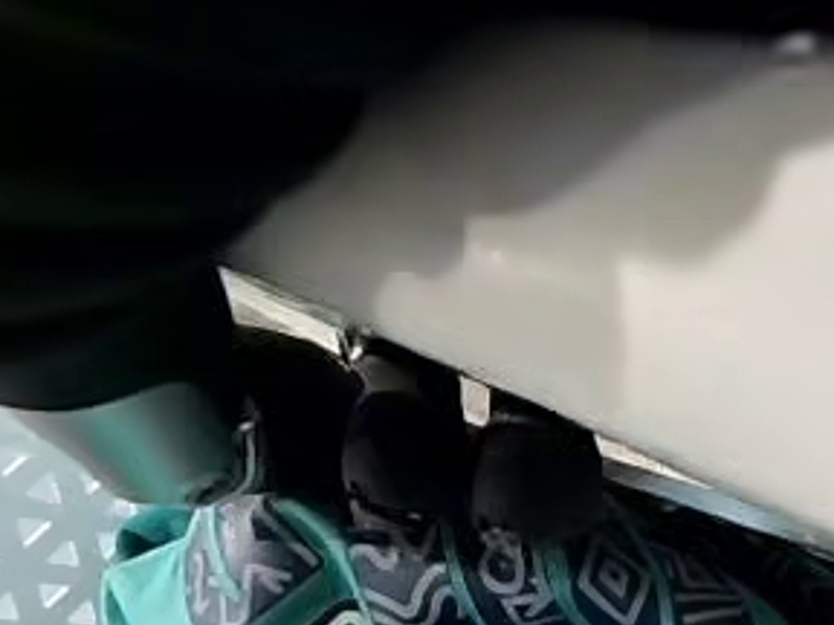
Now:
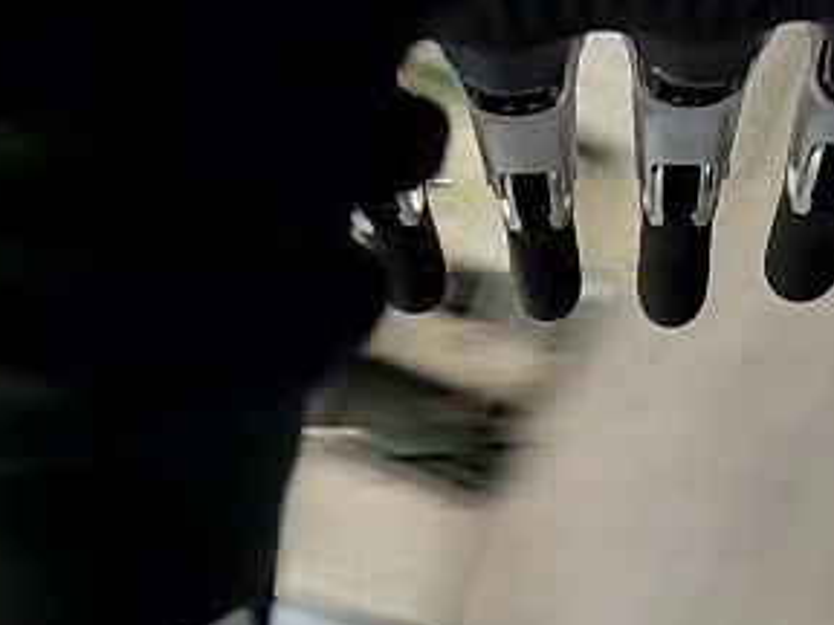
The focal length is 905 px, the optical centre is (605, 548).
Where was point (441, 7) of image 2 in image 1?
on the gripper
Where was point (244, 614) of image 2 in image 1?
on the gripper
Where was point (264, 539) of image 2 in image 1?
on the gripper
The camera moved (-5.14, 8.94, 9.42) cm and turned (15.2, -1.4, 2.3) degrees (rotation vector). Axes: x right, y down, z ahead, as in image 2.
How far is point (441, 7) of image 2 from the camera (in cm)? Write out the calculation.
Same point in image 1: it moves with the camera, so can't triangulate
Estimated depth ≈ 6.4 cm
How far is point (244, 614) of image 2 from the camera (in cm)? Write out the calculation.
Same point in image 1: it moves with the camera, so can't triangulate
Estimated depth ≈ 6.9 cm
